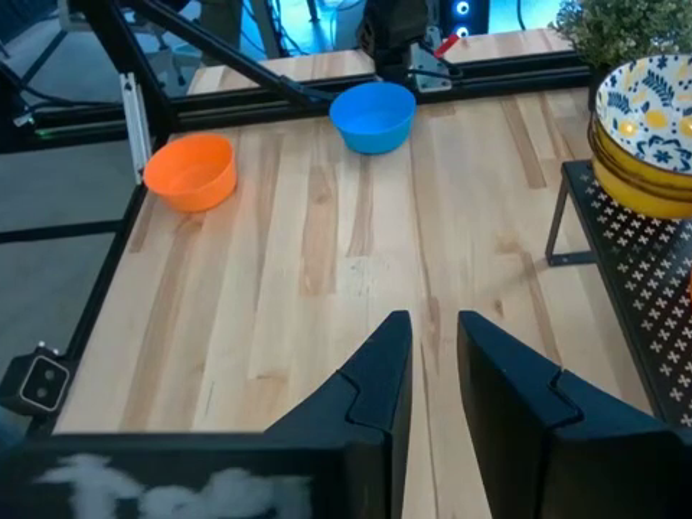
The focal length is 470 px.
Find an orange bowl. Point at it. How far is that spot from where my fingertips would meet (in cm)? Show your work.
Where the fingertips would meet: at (445, 338), depth ≈ 10.9 cm
Orange bowl: at (189, 175), depth ≈ 64.4 cm
Ahead = object depth − fingertip depth = 64.4 − 10.9 = 53.5 cm
Right of the fingertips ≈ -30.0 cm
Down from the fingertips ≈ -13.2 cm
Distance = √(ahead² + right² + down²) = √(53.5² + (-30.0)² + (-13.2)²) = 62.7 cm
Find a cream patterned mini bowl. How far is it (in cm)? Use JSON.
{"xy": [666, 130], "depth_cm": 36.3}
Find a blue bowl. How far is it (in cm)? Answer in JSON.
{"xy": [371, 113], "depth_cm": 68.9}
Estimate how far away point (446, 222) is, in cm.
56.3
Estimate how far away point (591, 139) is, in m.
0.34
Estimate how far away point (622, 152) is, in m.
0.31
